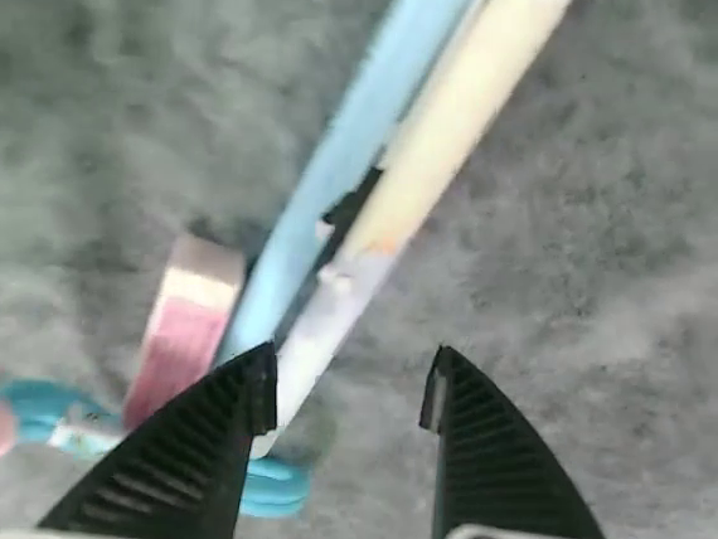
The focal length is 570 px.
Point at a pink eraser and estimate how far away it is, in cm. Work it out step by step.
Location: (204, 277)
Opposite edges: (148, 327), (216, 351)
Apparent size = sqrt((216 - 148)^2 + (351 - 327)^2) = 72 px
Actual size ≈ 1.6 cm
Depth = focal length * actual size / apparent size = 570 * 1.6 / 72 = 12.7 cm
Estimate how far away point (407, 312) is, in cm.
13.7
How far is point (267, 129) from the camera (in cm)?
11.4
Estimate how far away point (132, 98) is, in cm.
11.2
